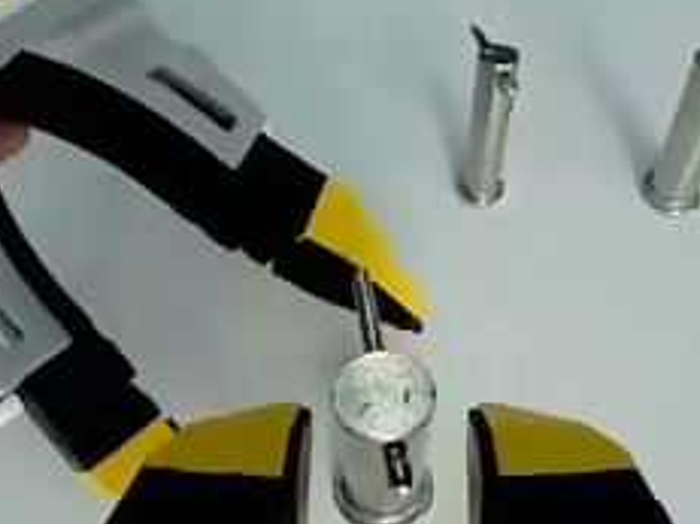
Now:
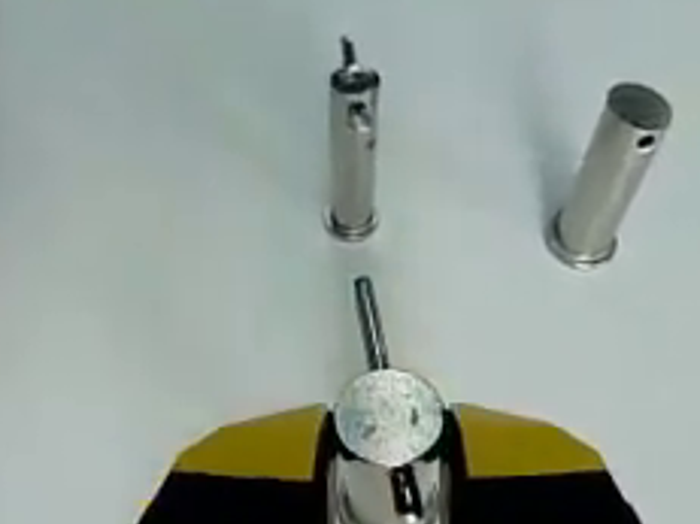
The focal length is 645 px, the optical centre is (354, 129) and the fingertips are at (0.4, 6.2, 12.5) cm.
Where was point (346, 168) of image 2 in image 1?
[478, 138]
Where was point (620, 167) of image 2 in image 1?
out of view
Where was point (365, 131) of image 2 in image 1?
[506, 98]
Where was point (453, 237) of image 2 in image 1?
[565, 196]
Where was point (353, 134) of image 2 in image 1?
[496, 102]
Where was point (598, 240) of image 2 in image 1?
[688, 187]
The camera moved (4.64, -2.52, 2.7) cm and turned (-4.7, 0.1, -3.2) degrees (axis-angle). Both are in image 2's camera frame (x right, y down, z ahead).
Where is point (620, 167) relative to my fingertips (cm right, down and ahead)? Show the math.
Match in image 1: out of view, so can't triangulate
Depth ≈ 17.3 cm
Right of the camera ≈ 7.6 cm
Down from the camera ≈ 1.1 cm
From the fingertips = (right, down, depth) − fingertips = (7.6, 1.1, 17.3) − (0.4, 6.2, 12.5) = (7.2, -5.1, 4.8) cm
Would the fingertips close on that exact spot? no
